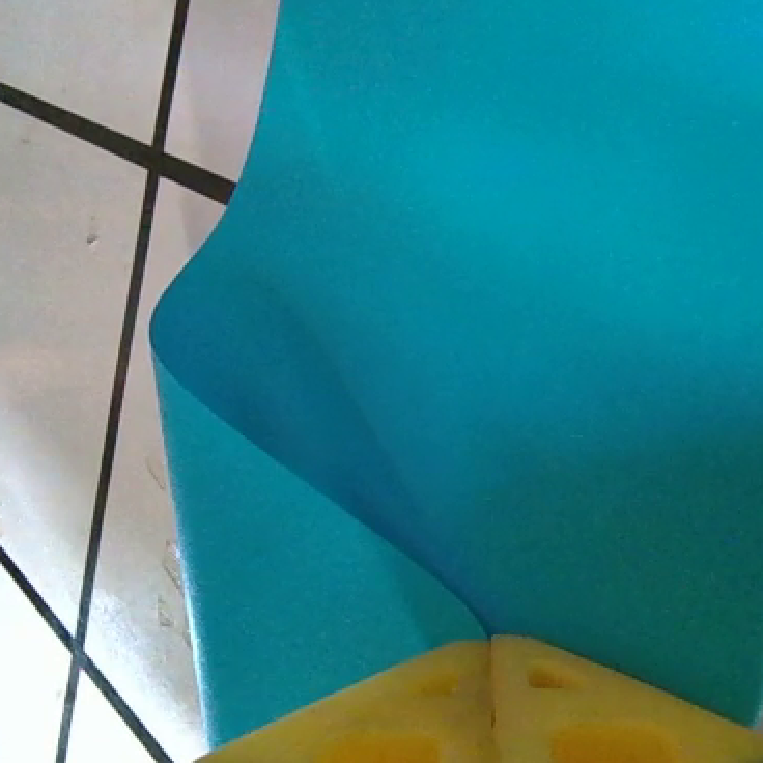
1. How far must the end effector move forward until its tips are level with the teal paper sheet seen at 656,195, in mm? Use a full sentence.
The teal paper sheet seen at 656,195 lies ahead of the gripper tips, along the gripper axis, by 9 millimeters.
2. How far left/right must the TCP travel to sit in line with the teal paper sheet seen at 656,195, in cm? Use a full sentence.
The off-center distance of the teal paper sheet seen at 656,195 from the gripper centerline is 1.5 centimeters to the right.
